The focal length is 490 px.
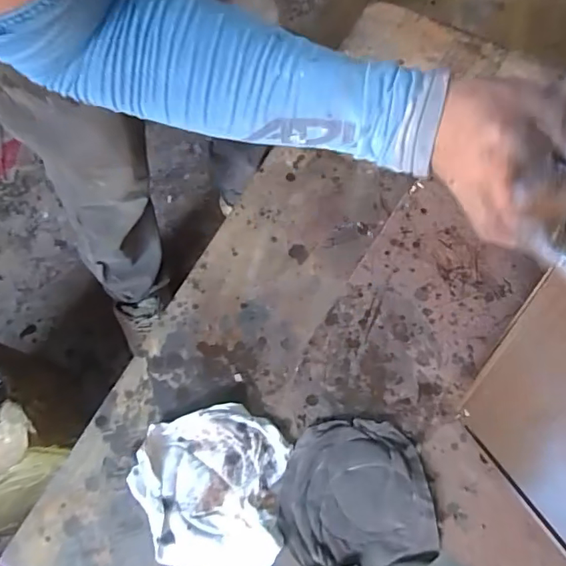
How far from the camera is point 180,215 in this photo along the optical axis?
1164mm

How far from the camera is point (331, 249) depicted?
2.097ft

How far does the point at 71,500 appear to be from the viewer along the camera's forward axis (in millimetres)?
570

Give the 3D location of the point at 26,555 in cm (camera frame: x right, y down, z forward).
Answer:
(-27.6, 29.6, 54.9)

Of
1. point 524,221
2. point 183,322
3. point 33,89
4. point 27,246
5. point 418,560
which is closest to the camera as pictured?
point 524,221

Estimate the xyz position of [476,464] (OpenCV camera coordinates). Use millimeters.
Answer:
(216, 203, 527)

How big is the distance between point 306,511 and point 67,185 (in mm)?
538

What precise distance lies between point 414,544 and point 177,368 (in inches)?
13.20

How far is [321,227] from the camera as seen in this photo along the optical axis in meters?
0.653

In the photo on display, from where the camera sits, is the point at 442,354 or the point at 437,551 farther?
the point at 442,354

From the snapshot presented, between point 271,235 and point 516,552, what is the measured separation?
0.462 metres

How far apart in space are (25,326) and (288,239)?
2.400 ft

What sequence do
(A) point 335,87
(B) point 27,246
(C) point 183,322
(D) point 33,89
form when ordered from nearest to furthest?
(A) point 335,87 < (D) point 33,89 < (C) point 183,322 < (B) point 27,246

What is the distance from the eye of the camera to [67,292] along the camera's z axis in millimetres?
1131

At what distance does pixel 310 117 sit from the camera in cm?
31.3

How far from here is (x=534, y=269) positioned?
0.592m

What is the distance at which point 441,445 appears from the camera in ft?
1.765

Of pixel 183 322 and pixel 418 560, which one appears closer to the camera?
pixel 418 560

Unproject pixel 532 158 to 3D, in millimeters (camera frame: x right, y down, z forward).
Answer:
(135, -67, 259)

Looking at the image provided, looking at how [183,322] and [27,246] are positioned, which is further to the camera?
[27,246]

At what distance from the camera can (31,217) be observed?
47.34 inches

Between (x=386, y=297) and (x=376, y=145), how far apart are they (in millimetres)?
311

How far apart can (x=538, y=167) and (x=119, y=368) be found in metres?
1.007
